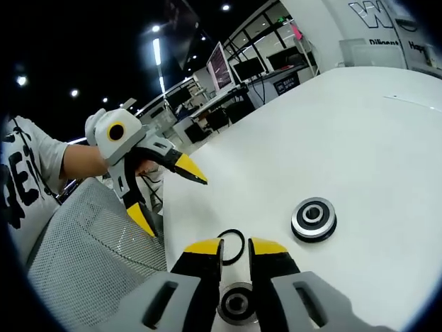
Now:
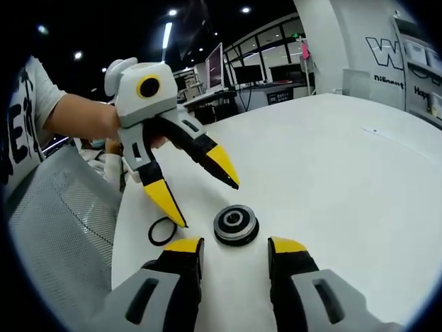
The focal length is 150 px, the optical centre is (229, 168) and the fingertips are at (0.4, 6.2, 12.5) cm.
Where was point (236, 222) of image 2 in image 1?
[317, 217]
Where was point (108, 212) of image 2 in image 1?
[142, 235]
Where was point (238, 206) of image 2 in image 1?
[315, 199]
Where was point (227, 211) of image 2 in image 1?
[305, 205]
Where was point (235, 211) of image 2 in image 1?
[313, 205]
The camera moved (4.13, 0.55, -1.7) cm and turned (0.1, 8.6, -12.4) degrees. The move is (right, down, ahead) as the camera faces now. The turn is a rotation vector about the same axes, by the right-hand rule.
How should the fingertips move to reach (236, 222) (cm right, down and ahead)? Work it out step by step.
In image 1: (317, 217)
Lens distortion: too large to triangulate
Depth ~ 13.4 cm
Right of the camera ~ 0.7 cm
Down from the camera ~ 5.0 cm
Offset = (right, down, depth) - fingertips = (0.7, 5.0, 13.4) - (0.4, 6.2, 12.5) = (0.3, -1.2, 0.9) cm
Between the fingers? maybe
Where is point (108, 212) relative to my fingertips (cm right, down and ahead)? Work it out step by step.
In image 1: (142, 235)
Lens distortion: too large to triangulate
Depth ~ 21.3 cm
Right of the camera ~ -23.9 cm
Down from the camera ~ 8.7 cm
Offset = (right, down, depth) - fingertips = (-23.9, 8.7, 21.3) - (0.4, 6.2, 12.5) = (-24.3, 2.5, 8.8) cm
Between the fingers? no
